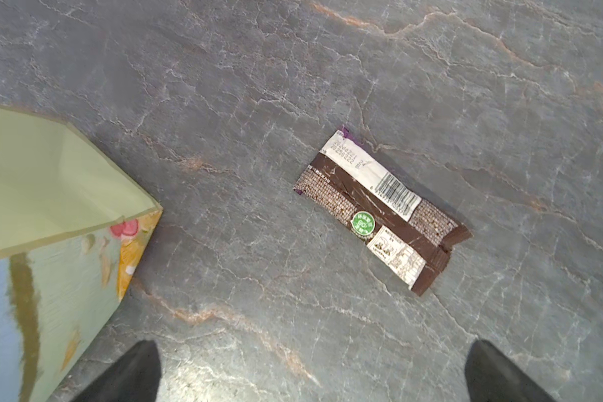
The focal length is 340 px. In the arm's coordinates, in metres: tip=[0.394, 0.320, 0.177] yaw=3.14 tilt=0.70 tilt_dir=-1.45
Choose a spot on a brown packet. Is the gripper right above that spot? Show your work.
Brown packet: pixel (410, 234)
Where the gripper would land: (330, 291)
Error right in the image ~ 0.058 m
Error up in the image ~ 0.038 m
Image right, in the arm's axes = (cos(yaw), sin(yaw)) = (cos(3.14), sin(3.14)) = (-1.000, 0.002)
Image up, in the arm's axes = (-sin(yaw), cos(yaw)) = (-0.002, -1.000)
Move = error right * image right + error up * image up = 0.058 * (-1.000, 0.002) + 0.038 * (-0.002, -1.000) = (-0.058, -0.038) m
Target = tip + move = (0.394, 0.320) + (-0.058, -0.038) = (0.336, 0.282) m
Distance to move = sqrt((-0.058)**2 + (-0.038)**2) = 0.069 m
Lined up (within 0.02 m)? 0.069 >= 0.02, so no
